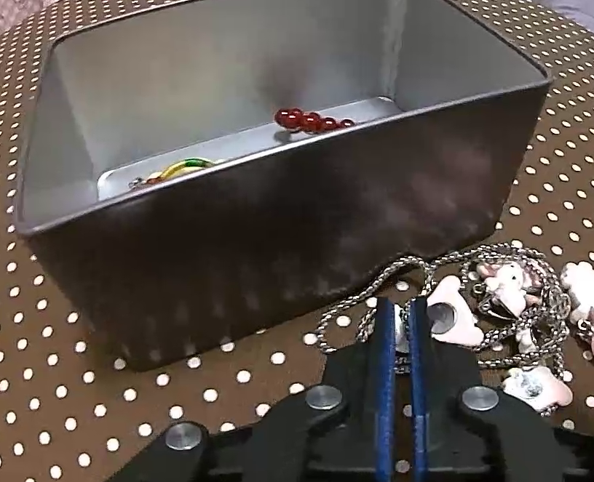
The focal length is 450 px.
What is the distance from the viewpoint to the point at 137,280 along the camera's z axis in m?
0.10

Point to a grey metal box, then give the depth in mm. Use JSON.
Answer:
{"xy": [282, 201], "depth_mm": 99}

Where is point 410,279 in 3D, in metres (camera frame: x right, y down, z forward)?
(0.037, 0.013, 0.147)

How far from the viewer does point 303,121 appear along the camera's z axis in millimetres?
180

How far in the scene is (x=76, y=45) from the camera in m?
0.14

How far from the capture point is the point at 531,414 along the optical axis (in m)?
0.07

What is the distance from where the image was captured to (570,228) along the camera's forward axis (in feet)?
0.51

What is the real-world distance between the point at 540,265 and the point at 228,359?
11.0 centimetres

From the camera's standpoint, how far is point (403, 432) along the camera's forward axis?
11.6 centimetres

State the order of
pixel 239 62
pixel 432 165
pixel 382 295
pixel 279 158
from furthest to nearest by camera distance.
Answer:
pixel 239 62, pixel 382 295, pixel 432 165, pixel 279 158

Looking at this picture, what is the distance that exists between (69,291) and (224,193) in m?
0.04

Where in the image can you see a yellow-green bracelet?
[180, 170]

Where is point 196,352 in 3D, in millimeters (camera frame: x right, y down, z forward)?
(-32, 34, 133)

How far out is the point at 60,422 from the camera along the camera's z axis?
120mm

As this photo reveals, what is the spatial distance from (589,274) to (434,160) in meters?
0.08

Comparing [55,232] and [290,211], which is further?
[290,211]

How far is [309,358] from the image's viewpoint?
13.2cm

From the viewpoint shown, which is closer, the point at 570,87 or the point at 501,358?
the point at 501,358

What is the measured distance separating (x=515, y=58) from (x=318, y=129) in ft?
0.28
